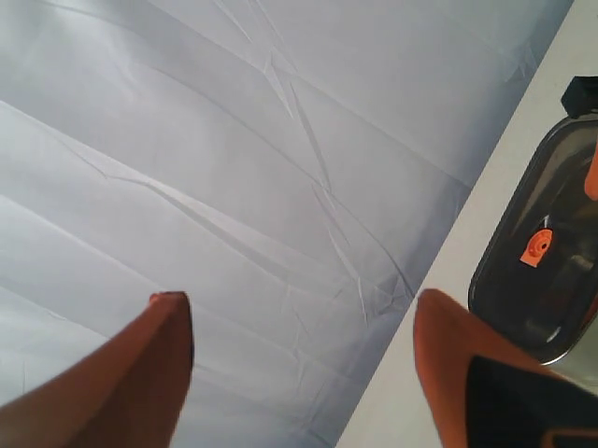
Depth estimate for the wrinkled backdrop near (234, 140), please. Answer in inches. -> 29.4 in
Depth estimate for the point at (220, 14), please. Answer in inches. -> 28.8 in
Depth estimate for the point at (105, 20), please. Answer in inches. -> 26.8 in
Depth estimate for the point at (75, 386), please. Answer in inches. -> 2.9 in
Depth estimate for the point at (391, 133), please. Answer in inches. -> 32.2 in
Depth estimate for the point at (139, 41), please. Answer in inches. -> 27.4 in
